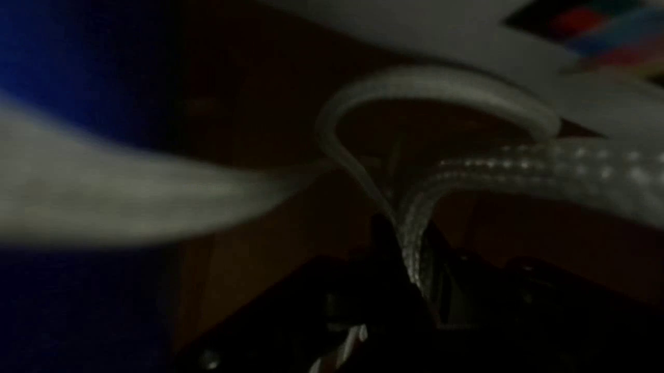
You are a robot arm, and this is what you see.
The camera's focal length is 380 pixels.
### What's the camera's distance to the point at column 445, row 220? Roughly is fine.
0.29 meters

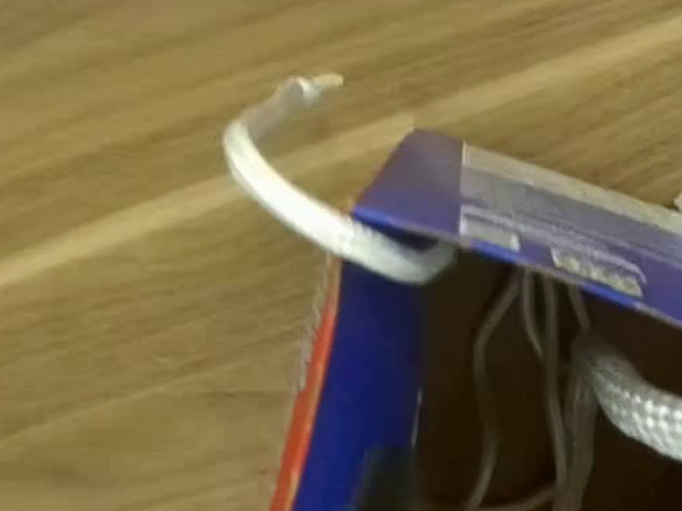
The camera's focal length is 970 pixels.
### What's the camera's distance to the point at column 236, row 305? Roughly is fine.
0.45 meters

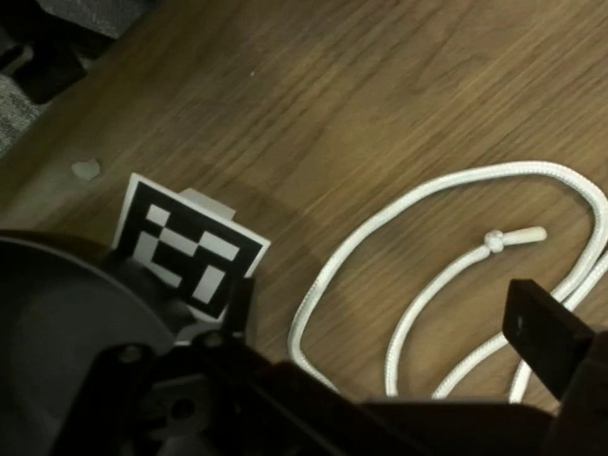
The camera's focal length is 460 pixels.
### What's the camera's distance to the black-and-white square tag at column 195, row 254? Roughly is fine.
0.22 meters

